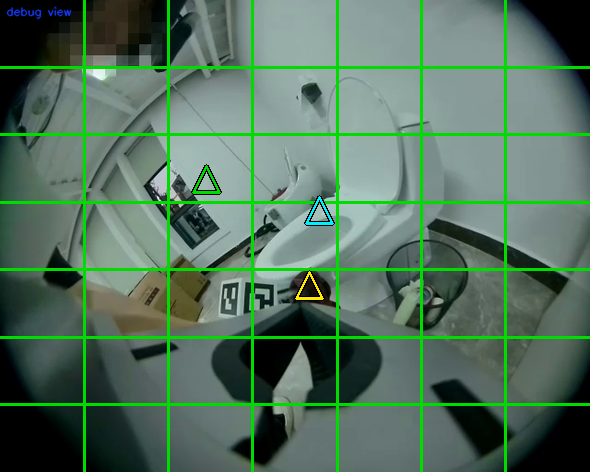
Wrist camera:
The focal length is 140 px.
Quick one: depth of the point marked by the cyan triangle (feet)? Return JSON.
{"result_ft": 2.0}
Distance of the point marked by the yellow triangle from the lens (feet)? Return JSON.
{"result_ft": 1.0}
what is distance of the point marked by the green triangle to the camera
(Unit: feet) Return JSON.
{"result_ft": 5.6}
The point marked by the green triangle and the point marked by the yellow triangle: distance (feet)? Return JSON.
{"result_ft": 7.1}
